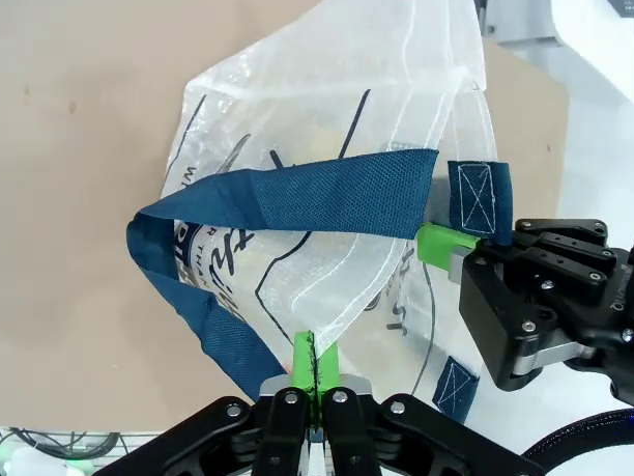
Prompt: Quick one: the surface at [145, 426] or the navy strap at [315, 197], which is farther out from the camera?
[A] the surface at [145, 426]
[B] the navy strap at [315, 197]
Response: A

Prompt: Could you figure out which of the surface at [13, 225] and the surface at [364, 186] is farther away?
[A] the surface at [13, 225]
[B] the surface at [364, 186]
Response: A

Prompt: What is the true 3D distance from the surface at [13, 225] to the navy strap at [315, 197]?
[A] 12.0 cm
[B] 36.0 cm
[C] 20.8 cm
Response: B

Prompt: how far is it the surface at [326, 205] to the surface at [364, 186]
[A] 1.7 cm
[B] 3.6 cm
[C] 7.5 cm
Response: A

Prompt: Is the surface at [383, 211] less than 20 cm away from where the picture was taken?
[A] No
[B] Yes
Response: B

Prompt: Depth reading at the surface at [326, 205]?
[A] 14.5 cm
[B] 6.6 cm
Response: A

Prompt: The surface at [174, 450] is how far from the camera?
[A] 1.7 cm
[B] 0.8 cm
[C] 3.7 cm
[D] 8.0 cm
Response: D

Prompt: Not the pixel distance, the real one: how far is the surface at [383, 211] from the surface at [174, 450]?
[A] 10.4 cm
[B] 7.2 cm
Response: A

